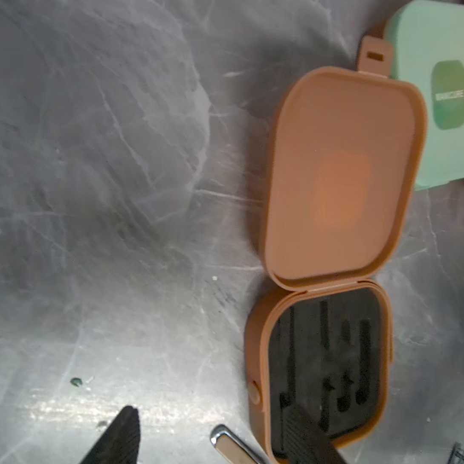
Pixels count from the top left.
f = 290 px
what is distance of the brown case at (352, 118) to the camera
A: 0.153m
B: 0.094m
A
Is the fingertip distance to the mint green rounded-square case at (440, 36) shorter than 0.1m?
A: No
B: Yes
A
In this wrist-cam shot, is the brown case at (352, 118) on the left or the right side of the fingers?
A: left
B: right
B
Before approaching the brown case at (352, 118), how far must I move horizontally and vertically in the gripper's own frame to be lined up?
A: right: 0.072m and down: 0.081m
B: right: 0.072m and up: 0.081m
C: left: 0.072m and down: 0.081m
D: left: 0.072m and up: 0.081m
B
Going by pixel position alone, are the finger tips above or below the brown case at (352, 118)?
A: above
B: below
B
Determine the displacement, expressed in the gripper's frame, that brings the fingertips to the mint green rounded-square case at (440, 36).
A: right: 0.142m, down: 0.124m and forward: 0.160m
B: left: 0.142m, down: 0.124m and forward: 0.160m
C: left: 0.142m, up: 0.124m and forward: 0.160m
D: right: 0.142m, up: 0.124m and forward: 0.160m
D
